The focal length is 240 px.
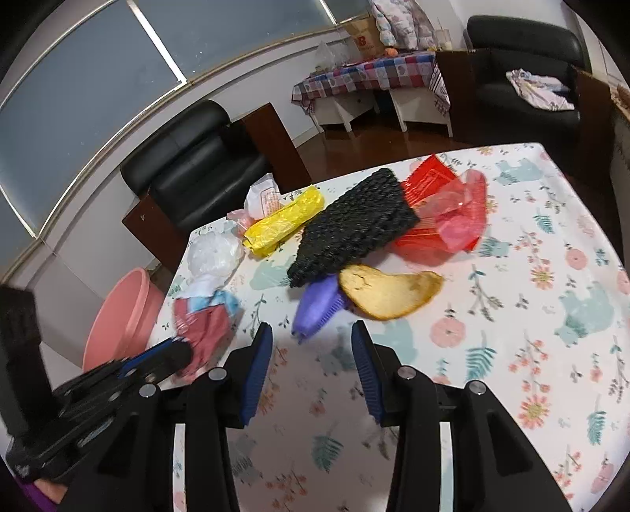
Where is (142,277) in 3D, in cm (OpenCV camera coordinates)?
(-24.9, 1.4, 29.0)

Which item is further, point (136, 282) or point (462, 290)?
point (136, 282)

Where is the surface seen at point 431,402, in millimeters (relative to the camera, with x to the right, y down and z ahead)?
(36, 42, 60)

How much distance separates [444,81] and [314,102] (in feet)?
3.925

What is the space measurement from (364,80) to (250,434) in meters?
1.704

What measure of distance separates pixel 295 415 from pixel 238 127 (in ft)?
4.049

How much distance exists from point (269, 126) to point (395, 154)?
2.354 feet

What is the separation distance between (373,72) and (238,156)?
0.973 metres

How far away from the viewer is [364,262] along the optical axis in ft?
0.641

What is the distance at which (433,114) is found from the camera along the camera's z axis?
1091mm

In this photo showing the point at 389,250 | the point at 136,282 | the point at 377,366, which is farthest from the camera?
the point at 136,282

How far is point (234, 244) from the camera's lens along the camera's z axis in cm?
25.0

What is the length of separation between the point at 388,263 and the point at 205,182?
129.0 cm

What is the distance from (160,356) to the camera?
0.127 m

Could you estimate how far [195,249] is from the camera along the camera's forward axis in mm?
236

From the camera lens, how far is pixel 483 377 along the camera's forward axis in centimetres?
10.3

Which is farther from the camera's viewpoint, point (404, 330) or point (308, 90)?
point (308, 90)

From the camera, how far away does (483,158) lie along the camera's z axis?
0.647 ft

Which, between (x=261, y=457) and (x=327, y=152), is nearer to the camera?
(x=261, y=457)

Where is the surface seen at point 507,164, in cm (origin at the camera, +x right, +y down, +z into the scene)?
(20.8, -11.0, 18.0)

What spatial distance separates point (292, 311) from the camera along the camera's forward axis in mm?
196

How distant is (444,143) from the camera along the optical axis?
1.108 m

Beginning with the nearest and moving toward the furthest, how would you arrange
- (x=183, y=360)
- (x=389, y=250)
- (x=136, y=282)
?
(x=183, y=360)
(x=389, y=250)
(x=136, y=282)
